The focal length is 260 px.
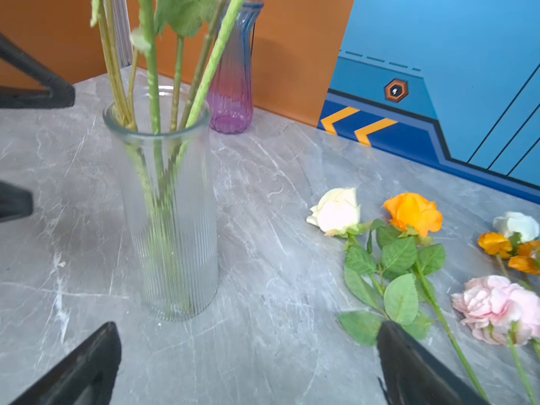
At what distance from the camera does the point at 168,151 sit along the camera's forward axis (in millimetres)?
155

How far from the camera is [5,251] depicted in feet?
0.922

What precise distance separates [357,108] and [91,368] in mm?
632

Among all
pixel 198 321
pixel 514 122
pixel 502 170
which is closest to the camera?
pixel 198 321

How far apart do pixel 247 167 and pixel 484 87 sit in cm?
45.8

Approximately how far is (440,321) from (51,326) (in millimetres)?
408

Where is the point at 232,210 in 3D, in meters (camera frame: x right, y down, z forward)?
(-0.058, 0.011, 0.388)

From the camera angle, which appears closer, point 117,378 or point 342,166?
point 117,378

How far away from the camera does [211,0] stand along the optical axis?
16.1 cm

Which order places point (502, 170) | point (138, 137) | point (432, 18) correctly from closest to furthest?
point (138, 137) → point (432, 18) → point (502, 170)

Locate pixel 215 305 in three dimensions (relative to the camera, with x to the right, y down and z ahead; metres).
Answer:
(-0.062, 0.105, 0.288)

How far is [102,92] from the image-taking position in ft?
1.880

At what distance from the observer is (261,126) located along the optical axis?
0.584m

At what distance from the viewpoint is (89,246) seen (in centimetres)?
30.5

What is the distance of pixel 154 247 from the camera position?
0.206 meters

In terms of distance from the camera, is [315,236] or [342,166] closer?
[315,236]

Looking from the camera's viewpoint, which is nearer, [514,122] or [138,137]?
[138,137]

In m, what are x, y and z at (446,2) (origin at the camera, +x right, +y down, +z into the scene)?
(0.300, -0.322, 0.452)

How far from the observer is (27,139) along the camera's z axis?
41.6cm

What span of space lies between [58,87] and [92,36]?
69.4cm

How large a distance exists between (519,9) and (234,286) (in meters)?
0.591

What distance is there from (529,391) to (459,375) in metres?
0.064

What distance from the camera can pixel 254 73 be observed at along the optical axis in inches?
25.32
